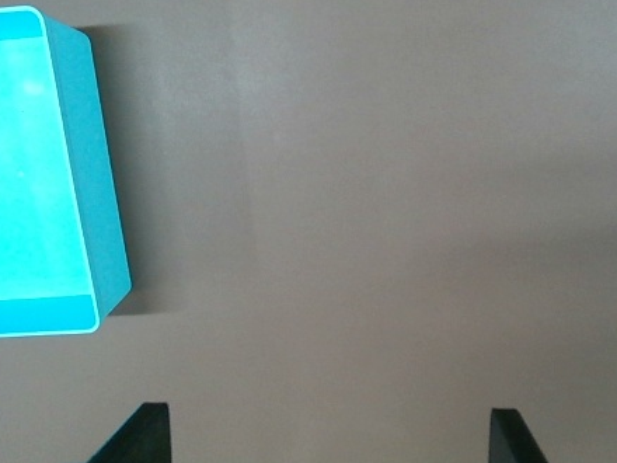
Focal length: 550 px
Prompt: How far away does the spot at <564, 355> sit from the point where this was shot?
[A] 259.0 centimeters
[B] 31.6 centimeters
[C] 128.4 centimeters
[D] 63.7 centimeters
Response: D

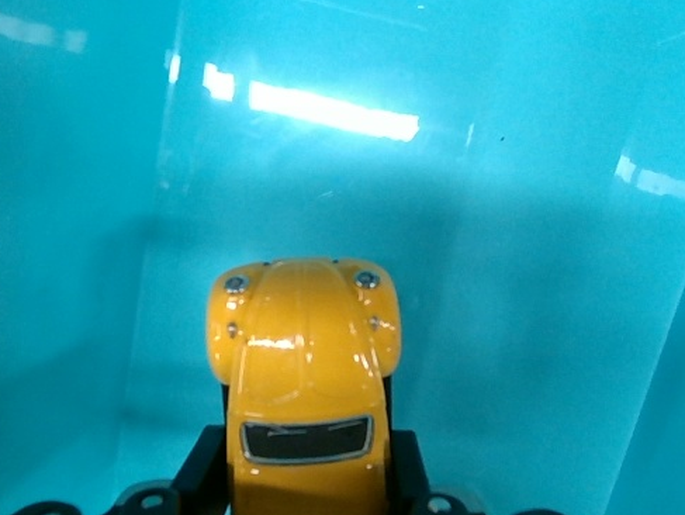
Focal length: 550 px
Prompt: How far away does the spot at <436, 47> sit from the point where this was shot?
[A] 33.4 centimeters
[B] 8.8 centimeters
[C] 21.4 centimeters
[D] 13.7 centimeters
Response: C

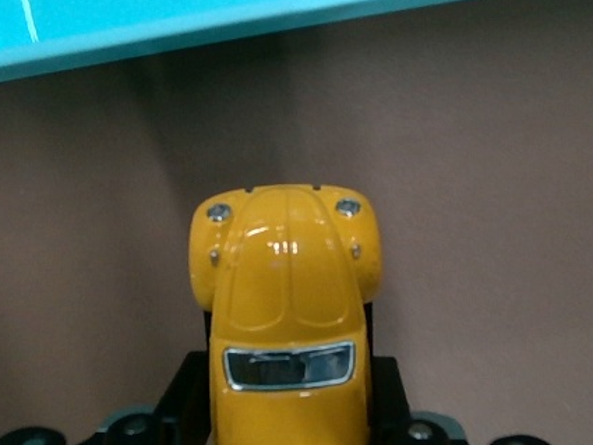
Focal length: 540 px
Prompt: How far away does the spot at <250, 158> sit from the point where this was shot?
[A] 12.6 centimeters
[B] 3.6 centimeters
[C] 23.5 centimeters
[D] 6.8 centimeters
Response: C

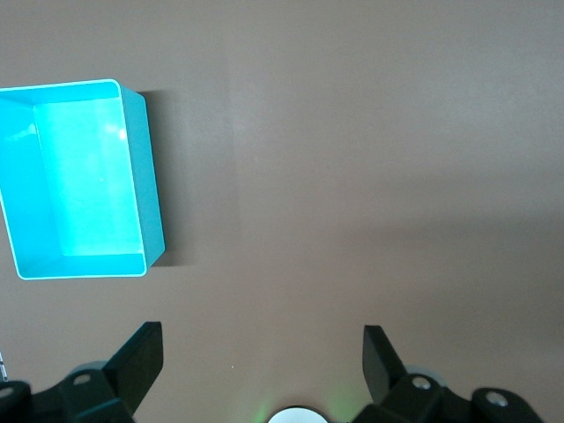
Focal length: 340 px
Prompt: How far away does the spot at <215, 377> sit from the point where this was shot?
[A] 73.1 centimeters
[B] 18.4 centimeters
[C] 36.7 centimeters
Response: A

